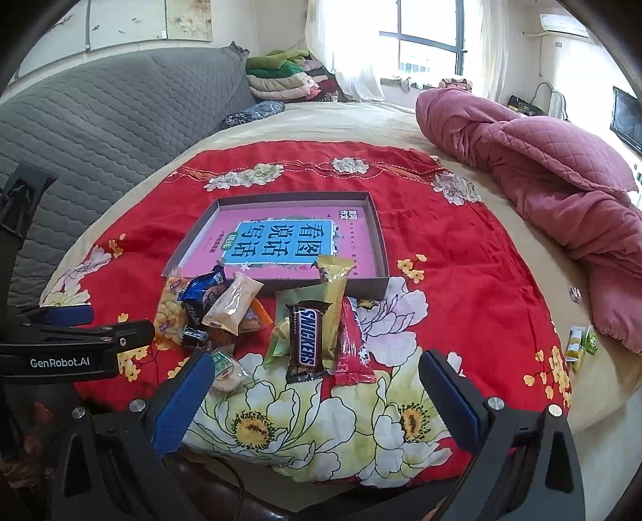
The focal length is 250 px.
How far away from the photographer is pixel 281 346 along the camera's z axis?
9.06 inches

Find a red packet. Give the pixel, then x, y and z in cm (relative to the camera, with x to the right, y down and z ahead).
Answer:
(351, 348), at (3.2, 6.5, 22.8)

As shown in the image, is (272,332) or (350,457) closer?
(350,457)

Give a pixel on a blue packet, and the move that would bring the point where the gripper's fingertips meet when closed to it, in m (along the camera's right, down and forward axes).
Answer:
(200,294), offset (-0.125, -0.022, 0.111)

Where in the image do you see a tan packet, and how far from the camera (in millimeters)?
(232, 301), 236 millimeters

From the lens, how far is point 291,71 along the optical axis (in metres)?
1.371

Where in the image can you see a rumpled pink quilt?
(553, 192)

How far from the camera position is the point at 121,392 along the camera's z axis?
7.76 inches

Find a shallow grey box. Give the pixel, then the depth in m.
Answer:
(379, 236), 0.341 m

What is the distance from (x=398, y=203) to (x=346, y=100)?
2.316m

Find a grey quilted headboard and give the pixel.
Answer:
[100,140]

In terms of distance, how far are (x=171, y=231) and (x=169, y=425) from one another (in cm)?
42.1

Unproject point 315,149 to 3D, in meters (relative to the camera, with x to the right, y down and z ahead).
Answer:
(-0.009, -0.390, 0.658)

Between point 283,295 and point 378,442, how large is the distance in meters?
0.189

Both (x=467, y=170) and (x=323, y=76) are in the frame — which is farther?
(x=323, y=76)

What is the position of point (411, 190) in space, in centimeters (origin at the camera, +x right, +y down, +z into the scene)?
(20.0, -19.4, 47.6)

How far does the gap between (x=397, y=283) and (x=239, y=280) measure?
0.193m

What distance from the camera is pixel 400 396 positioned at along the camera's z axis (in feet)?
0.662

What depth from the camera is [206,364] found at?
10.3cm

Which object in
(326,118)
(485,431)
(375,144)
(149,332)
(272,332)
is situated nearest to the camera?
(485,431)

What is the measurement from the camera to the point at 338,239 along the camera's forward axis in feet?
1.241

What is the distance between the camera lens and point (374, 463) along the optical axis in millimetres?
173

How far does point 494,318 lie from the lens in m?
0.260
